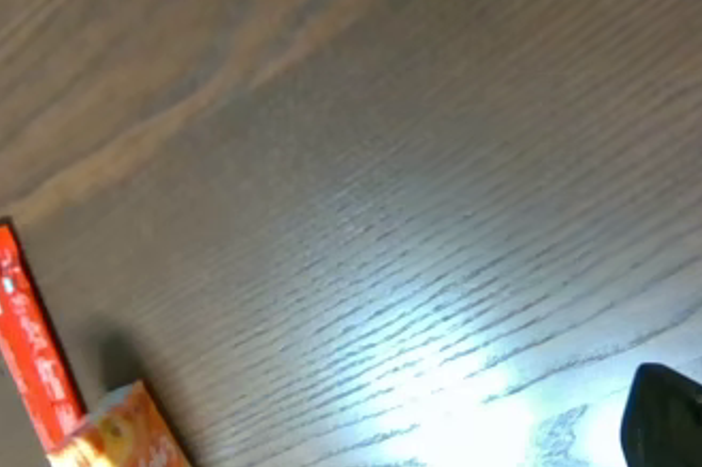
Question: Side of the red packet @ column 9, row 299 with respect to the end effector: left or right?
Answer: Pretty sure it's left.

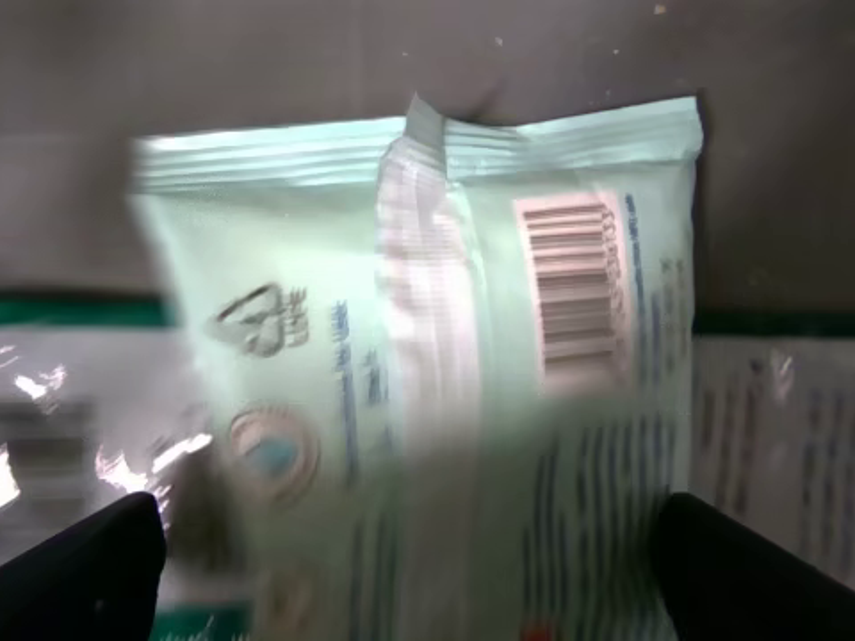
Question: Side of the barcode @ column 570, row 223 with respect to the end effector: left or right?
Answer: Pretty sure it's right.

